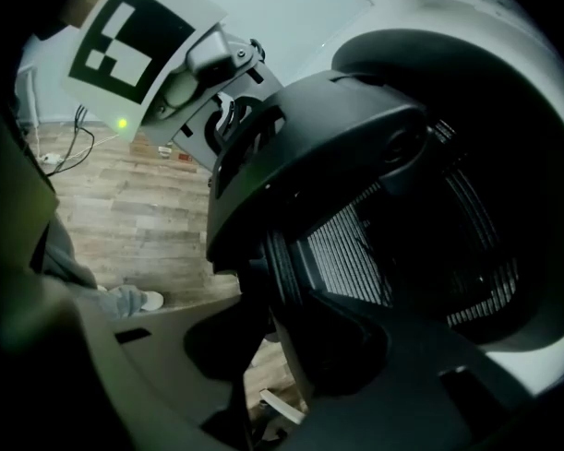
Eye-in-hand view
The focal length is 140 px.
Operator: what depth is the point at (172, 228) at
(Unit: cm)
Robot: 88.3 centimetres
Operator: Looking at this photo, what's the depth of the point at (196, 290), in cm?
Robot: 80.9 centimetres
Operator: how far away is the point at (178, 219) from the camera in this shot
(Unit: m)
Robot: 0.939 metres
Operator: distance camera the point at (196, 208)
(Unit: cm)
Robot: 106.4 centimetres
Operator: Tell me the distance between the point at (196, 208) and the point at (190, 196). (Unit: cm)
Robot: 13.1 centimetres
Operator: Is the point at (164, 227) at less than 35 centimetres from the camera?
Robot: Nope
